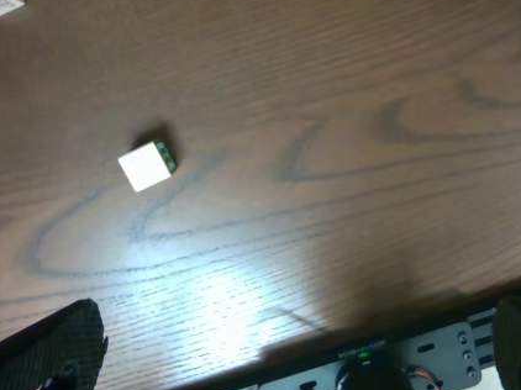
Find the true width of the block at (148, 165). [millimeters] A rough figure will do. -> 35 mm
